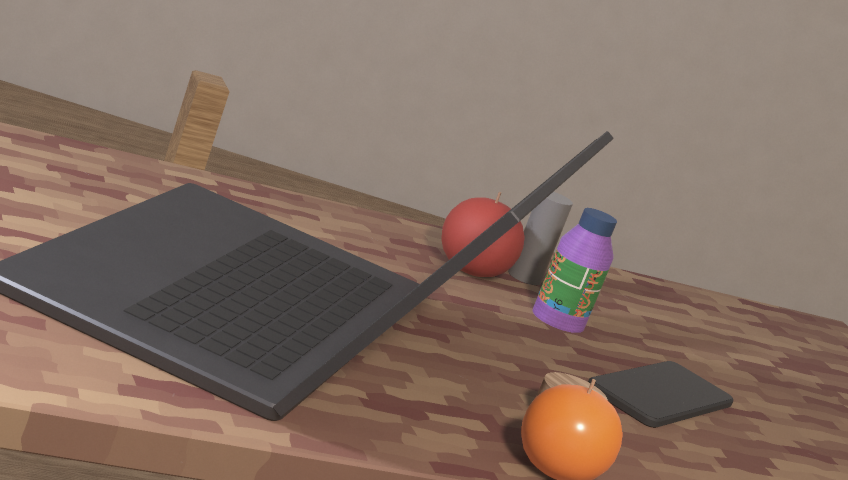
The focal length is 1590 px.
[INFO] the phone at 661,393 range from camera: 4.2 feet
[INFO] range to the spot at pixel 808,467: 4.1 feet
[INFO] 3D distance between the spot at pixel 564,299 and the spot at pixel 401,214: 10.3 feet
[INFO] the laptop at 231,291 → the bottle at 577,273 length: 1.1 feet
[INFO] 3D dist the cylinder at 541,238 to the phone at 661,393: 0.7 feet
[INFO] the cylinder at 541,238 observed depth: 4.7 feet
